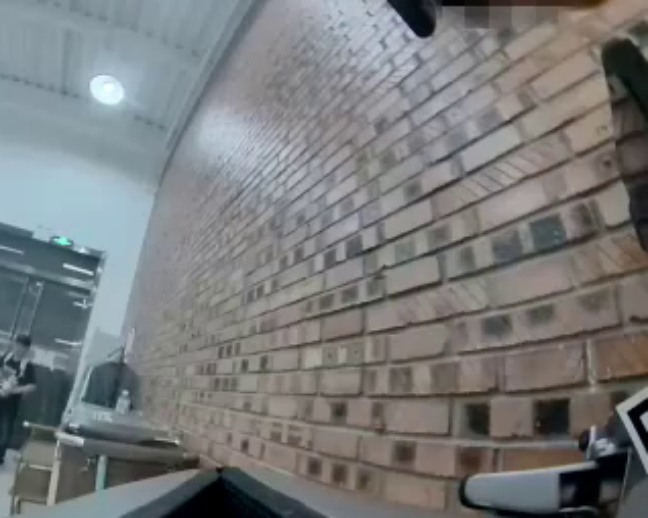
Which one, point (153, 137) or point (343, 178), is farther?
point (153, 137)

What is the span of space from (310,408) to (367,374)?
0.559 ft

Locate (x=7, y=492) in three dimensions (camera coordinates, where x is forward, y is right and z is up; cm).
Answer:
(124.6, -264.9, -203.5)

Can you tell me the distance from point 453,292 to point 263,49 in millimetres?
2152

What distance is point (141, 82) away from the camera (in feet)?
13.714

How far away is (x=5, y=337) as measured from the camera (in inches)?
103.41

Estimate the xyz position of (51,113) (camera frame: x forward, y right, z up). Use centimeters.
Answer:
(376.6, -434.3, 277.0)

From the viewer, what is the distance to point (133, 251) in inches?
166.22

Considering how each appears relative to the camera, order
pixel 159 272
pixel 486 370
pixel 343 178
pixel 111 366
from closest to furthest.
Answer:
pixel 486 370, pixel 343 178, pixel 111 366, pixel 159 272

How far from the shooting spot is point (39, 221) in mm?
3312

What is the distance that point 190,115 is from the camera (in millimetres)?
4275

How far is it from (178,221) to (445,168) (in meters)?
2.314

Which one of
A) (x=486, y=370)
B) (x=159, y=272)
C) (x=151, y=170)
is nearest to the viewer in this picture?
(x=486, y=370)

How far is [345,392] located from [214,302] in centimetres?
82.7

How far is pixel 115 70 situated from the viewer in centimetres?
387.3

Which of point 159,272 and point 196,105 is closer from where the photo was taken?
point 159,272

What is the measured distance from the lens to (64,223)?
3.572m

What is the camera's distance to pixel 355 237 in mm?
744

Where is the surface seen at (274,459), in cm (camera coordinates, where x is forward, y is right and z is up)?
(65.5, -9.8, -49.2)

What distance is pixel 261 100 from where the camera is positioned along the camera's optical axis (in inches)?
63.73

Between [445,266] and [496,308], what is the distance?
11.8cm

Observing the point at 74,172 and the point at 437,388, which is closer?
the point at 437,388

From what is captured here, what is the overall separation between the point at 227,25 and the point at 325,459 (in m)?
4.418
